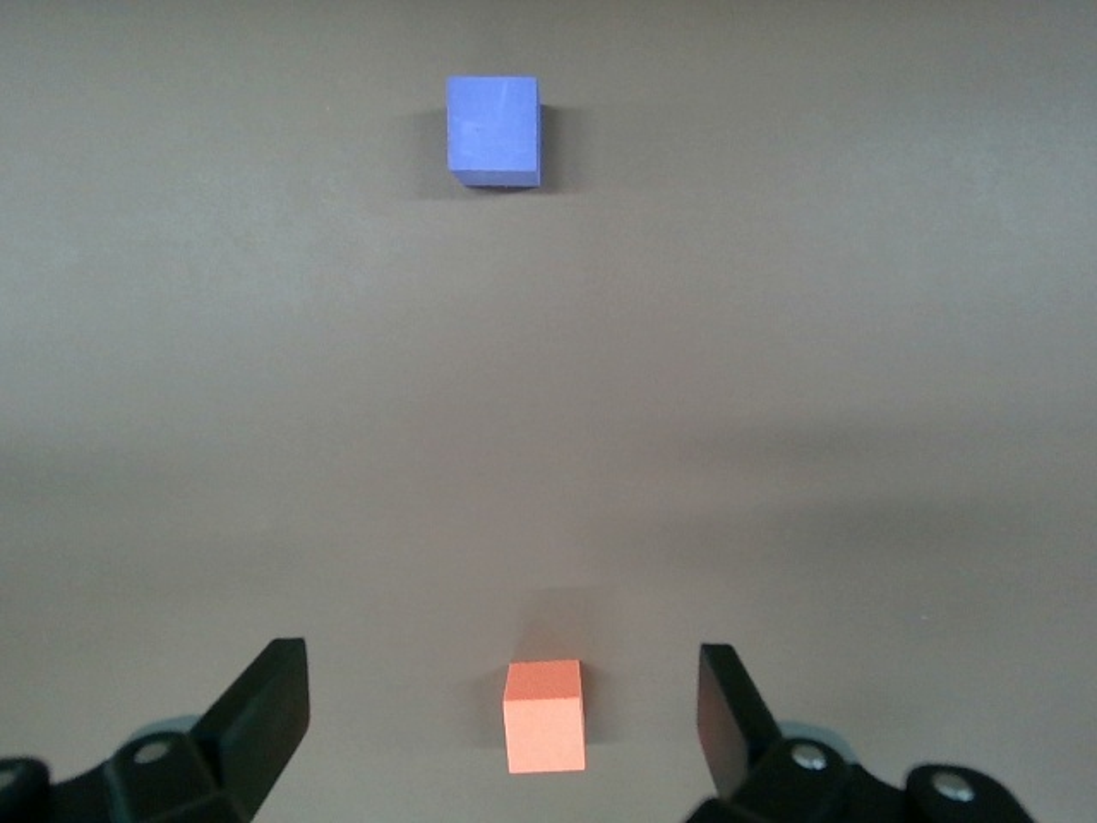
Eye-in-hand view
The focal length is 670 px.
Estimate the blue block seen at [492, 119]'s real width, not how big it looks in the image. Measure in cm. -> 6
Determine the physical width of the orange block seen at [542, 698]. Measure in cm. -> 6
between the orange block seen at [542, 698] and the blue block seen at [492, 119] which is further from camera -> orange block
